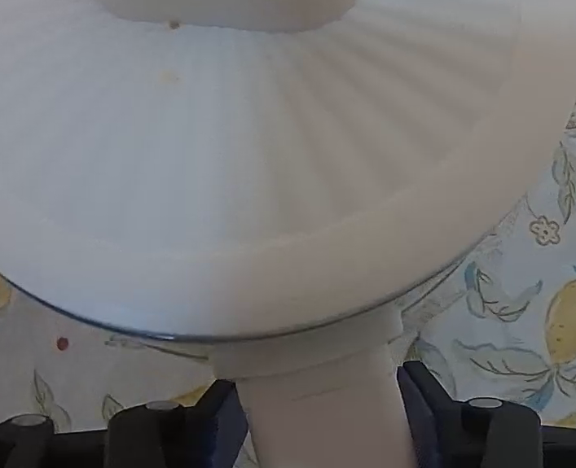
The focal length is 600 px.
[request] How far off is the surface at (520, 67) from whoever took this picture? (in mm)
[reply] 96 mm
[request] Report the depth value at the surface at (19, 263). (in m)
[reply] 0.093 m
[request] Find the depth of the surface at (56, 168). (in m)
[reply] 0.097 m
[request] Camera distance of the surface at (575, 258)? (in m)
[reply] 0.270 m
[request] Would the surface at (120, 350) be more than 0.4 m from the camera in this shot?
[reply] no
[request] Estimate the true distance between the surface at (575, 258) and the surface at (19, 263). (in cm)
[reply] 25.4 cm
